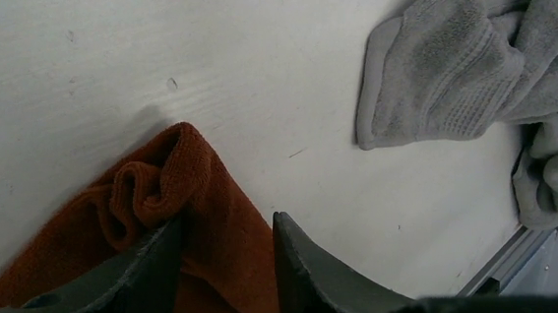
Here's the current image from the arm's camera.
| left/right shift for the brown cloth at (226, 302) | Left: 0.003m. |
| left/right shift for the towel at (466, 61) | Right: 0.138m. |
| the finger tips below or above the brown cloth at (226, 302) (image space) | Above. |
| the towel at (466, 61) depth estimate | 0.226m. |
